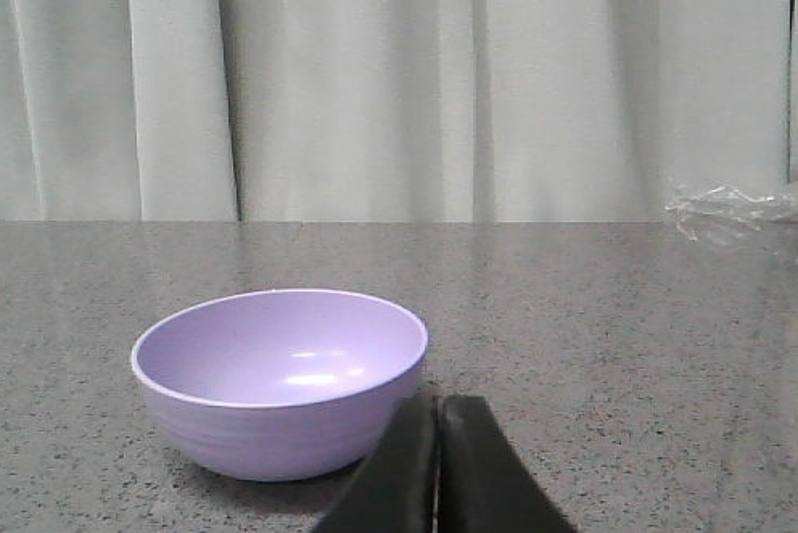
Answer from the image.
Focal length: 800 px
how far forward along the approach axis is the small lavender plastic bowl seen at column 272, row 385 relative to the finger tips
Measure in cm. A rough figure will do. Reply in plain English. To be level with the small lavender plastic bowl seen at column 272, row 385, the gripper must still advance 26 cm.
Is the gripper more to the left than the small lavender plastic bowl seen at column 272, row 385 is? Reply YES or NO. NO
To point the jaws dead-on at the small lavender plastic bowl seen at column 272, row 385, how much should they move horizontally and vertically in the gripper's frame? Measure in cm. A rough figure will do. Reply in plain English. To line the gripper up with the small lavender plastic bowl seen at column 272, row 385 in its own frame, it should move 8 cm left and 14 cm down.
